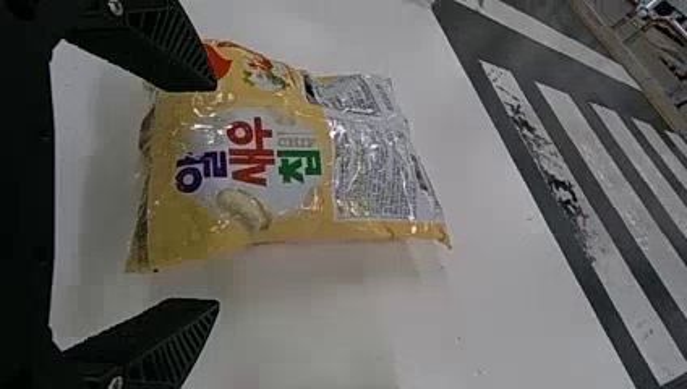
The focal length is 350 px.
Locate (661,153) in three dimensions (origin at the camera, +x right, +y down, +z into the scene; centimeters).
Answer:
(349.1, -44.5, 389.3)

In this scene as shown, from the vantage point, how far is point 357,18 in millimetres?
505

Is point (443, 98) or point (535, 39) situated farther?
point (535, 39)

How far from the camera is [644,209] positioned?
108.34 inches

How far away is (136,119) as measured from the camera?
0.253 m

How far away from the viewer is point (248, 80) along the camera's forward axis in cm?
23.9

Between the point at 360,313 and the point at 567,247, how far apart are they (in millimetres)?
2049

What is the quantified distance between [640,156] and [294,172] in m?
4.356

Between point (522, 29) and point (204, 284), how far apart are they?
4412 mm

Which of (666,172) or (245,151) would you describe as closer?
(245,151)

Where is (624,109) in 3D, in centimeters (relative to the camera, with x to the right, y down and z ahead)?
(324.2, -98.4, 410.1)

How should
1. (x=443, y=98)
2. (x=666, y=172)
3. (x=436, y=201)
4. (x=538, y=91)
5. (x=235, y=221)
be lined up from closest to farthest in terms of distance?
(x=235, y=221) → (x=436, y=201) → (x=443, y=98) → (x=538, y=91) → (x=666, y=172)

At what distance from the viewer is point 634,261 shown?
2.208 meters

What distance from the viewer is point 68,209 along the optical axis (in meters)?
0.202

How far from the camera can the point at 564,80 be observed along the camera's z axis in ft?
11.545

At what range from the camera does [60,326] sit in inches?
6.81

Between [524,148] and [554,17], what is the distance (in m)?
3.864

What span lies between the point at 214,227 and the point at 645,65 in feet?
23.898

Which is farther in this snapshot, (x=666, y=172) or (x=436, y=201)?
(x=666, y=172)

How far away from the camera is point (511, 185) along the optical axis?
18.33 inches

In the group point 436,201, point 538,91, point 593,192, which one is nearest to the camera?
point 436,201

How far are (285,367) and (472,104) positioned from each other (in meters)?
0.458

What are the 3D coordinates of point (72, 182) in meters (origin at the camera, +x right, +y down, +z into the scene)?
(-0.167, -0.006, 0.210)
